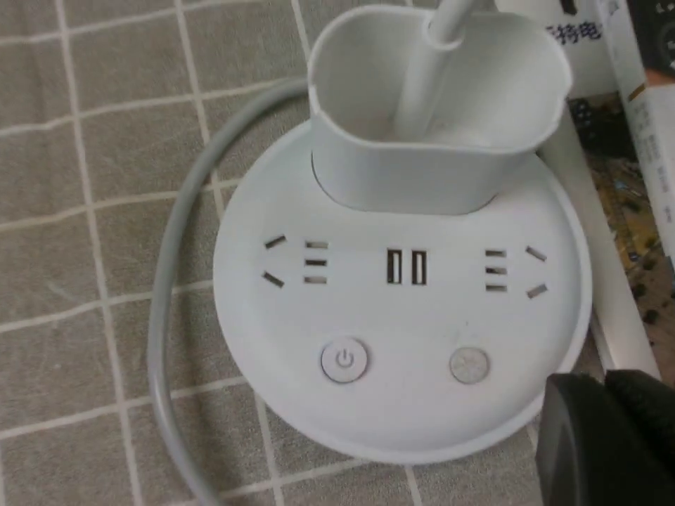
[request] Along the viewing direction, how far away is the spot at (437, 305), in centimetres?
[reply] 21.4
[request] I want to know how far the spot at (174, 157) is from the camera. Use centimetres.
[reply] 25.4
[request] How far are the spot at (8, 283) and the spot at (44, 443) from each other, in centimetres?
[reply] 6.0
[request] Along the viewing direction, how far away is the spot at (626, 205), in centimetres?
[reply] 25.0
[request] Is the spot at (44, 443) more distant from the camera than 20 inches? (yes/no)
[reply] No
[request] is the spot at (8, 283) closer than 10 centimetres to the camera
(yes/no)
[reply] No
